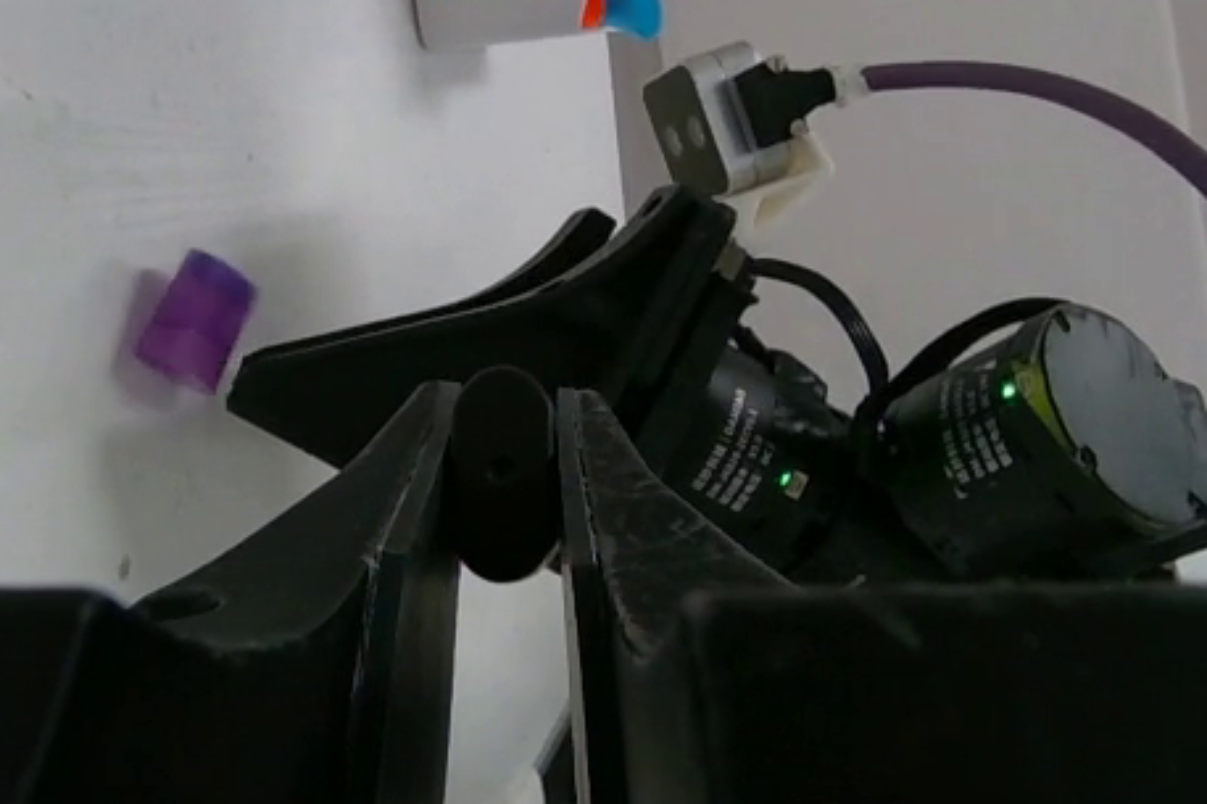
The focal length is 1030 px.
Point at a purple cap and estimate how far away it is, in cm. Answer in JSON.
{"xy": [188, 338], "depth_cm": 26.2}
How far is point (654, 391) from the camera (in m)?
0.247
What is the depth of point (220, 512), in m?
0.292
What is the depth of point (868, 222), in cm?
84.3
